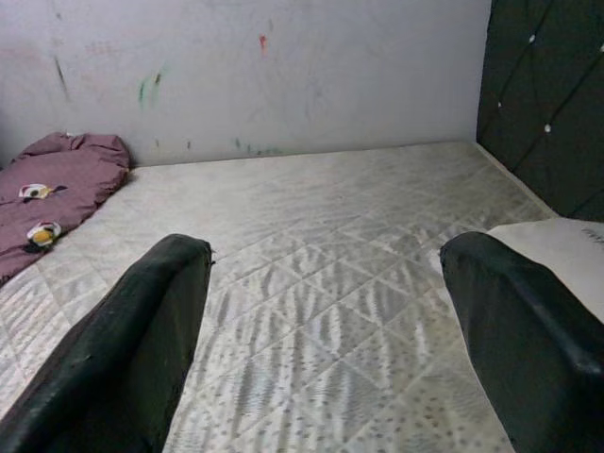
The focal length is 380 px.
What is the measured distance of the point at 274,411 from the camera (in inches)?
20.33

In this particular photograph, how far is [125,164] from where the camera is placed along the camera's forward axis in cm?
135.1

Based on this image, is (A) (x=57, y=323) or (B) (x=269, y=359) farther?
(A) (x=57, y=323)

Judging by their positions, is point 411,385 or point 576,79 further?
point 576,79

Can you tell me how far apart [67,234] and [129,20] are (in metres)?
0.705

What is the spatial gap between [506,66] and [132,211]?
1109 mm

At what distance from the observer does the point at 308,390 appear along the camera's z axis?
0.540 m

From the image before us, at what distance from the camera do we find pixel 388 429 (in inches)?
18.87

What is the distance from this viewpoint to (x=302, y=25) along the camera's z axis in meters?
1.185

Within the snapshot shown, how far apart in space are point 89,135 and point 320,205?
3.120 ft

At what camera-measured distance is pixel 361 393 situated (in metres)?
0.527

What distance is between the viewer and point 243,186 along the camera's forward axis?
117.0 cm

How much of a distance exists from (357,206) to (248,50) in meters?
0.650

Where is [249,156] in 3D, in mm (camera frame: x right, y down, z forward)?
(-193, -247, 1404)

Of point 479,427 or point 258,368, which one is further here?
point 258,368

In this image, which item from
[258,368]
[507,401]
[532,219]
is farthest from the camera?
[532,219]

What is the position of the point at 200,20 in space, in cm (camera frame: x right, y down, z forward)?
(-32.0, -63.9, 120.3)

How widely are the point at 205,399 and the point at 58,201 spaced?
904 millimetres

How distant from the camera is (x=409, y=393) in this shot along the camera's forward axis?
52.1 centimetres

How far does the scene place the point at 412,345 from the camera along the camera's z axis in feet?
1.932

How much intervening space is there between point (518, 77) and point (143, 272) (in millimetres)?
1129

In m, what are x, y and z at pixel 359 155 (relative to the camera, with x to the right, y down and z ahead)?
(0.189, -0.229, 1.285)

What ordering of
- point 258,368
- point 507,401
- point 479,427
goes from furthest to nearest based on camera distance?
point 258,368
point 479,427
point 507,401
